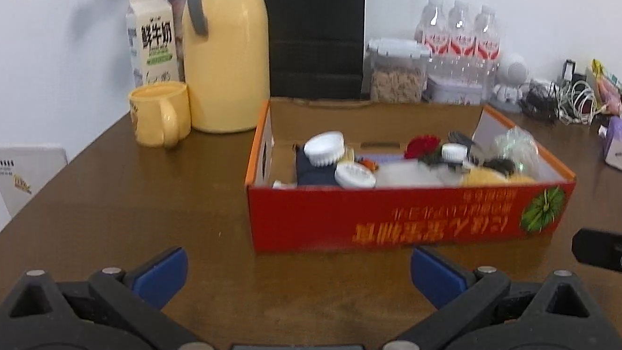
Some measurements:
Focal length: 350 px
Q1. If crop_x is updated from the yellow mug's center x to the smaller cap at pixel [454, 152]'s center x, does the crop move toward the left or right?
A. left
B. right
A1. B

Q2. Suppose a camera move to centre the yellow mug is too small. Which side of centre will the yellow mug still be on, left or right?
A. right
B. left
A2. B

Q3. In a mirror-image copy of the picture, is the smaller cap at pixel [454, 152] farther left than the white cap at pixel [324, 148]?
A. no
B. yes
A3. B

